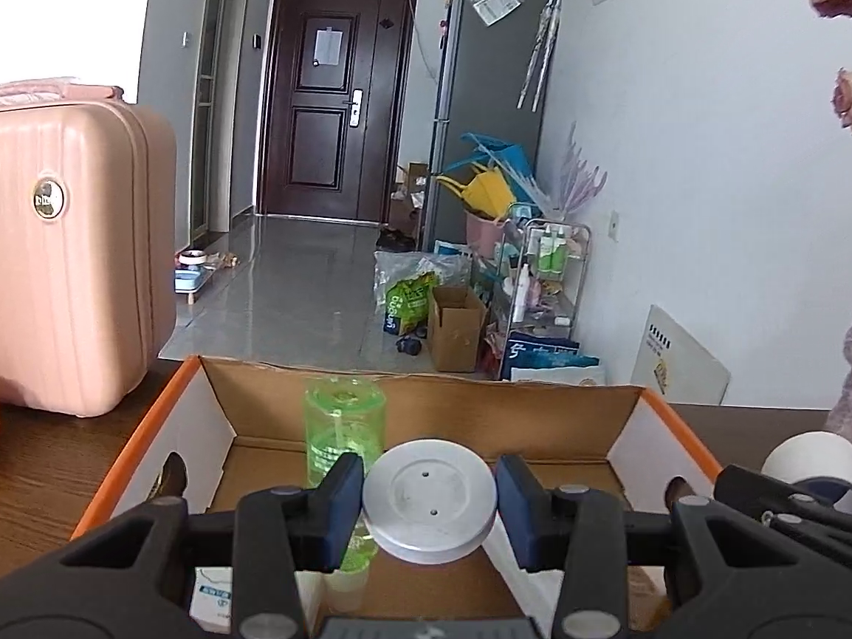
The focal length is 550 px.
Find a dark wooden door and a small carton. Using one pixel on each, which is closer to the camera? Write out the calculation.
Dark wooden door: pixel (336, 98), depth ≈ 417.7 cm
Small carton: pixel (458, 327), depth ≈ 216.3 cm
Depths: 216.3 < 417.7
Answer: small carton
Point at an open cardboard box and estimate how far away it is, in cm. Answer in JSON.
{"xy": [435, 390], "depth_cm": 37.3}
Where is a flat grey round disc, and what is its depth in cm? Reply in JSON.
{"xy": [430, 501], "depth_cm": 13.3}
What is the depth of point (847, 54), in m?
0.657
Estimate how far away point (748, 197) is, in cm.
99.8
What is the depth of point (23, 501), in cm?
27.1
